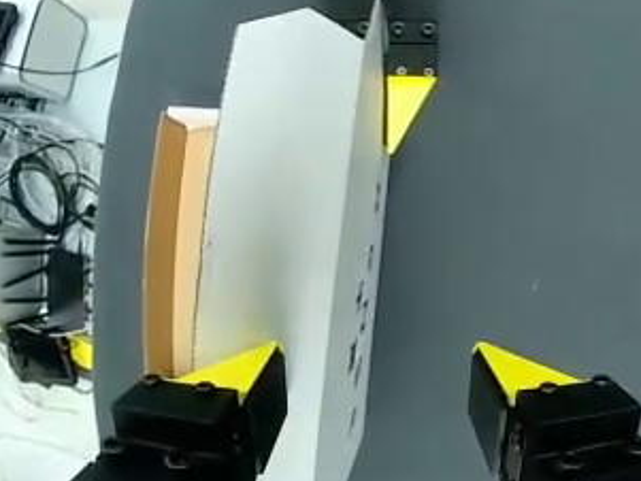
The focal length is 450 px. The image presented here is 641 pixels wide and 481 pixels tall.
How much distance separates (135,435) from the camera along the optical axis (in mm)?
77

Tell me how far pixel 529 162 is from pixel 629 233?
102 millimetres

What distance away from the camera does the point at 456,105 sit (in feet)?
0.940

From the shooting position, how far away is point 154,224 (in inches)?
11.12

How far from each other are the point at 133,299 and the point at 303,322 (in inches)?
9.66

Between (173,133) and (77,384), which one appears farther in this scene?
(77,384)

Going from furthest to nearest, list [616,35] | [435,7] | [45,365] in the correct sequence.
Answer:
[45,365] > [616,35] > [435,7]

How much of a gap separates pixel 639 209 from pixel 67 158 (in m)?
1.130

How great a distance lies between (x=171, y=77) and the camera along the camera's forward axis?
30.2 cm

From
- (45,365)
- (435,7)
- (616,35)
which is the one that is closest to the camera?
(435,7)

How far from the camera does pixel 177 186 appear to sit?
0.297m

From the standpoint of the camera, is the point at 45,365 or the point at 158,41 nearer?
the point at 158,41

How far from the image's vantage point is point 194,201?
0.304 metres

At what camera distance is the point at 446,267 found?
29.5 cm

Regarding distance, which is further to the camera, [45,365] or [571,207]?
[45,365]

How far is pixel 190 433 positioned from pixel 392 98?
13.9cm

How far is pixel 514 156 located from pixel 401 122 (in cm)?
15.2

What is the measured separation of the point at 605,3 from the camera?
0.269 metres

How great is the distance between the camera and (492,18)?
27.9 cm

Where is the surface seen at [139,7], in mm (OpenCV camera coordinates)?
(-150, -178, 301)

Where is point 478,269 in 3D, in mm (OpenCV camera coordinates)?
(107, 21, 293)

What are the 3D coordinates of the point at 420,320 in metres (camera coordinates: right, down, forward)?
(0.067, 0.056, 0.299)

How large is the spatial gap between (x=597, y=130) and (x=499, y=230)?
0.110 m
